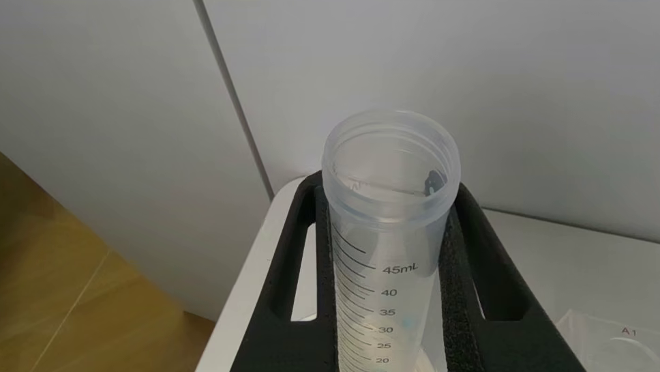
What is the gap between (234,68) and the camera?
0.954 ft

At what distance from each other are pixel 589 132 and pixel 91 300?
1.242 metres

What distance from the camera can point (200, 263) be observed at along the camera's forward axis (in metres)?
0.695

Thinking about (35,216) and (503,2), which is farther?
(35,216)

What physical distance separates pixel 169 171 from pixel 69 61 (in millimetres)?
136

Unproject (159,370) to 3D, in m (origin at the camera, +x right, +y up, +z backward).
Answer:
(-0.401, -0.433, -1.028)

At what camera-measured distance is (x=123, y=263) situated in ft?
3.961

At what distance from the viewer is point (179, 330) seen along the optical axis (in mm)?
1075

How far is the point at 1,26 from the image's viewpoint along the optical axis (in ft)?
1.151

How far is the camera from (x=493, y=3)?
202 millimetres

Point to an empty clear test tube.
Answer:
[386, 243]

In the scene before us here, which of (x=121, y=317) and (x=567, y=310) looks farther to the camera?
(x=121, y=317)

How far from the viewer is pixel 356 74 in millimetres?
261

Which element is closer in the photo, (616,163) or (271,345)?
(271,345)

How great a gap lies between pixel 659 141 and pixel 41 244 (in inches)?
58.27

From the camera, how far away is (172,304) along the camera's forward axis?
1.113m

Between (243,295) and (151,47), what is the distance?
0.183 m

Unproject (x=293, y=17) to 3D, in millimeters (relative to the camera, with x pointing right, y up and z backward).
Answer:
(-20, 92, -243)
